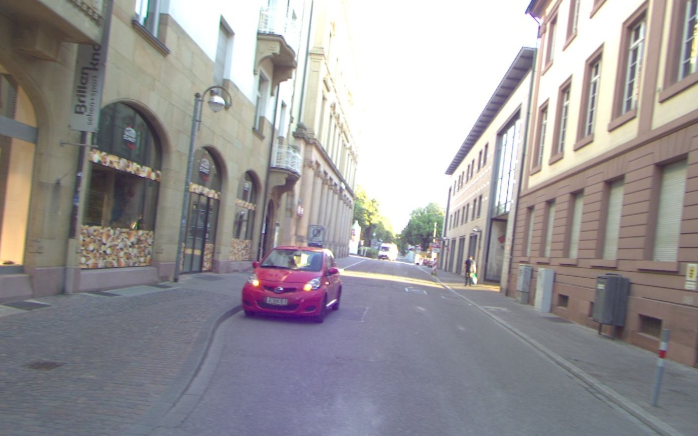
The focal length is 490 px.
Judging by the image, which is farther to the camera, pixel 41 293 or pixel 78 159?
pixel 78 159

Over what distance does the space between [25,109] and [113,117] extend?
421 centimetres

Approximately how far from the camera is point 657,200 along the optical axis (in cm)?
1121

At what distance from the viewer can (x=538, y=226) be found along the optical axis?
64.9 feet

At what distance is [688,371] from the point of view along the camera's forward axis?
8.35 metres

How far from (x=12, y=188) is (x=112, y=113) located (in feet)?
13.4

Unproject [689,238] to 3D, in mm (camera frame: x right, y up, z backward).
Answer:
(6697, -384, -9534)

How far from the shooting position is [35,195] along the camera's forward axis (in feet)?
25.7

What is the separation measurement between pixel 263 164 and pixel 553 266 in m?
11.6

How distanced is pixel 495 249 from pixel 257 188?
58.5 ft

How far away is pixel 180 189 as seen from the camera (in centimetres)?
1262

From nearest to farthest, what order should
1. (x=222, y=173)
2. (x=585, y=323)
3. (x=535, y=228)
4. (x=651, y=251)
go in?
1. (x=651, y=251)
2. (x=585, y=323)
3. (x=222, y=173)
4. (x=535, y=228)

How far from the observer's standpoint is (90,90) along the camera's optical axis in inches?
323

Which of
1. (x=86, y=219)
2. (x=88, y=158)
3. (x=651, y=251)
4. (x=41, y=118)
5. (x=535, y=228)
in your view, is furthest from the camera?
(x=535, y=228)

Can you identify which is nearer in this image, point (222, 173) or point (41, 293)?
point (41, 293)

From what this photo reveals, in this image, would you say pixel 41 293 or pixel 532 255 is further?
pixel 532 255

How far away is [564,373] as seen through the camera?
7.72 meters

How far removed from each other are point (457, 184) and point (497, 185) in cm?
1924

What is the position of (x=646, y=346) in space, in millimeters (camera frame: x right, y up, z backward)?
(6466, -2684, -10389)

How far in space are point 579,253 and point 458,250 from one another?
2924cm

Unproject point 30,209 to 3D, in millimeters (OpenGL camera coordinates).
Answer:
(-5035, 126, -7847)

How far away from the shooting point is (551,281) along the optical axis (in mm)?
16900

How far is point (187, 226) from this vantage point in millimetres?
13673
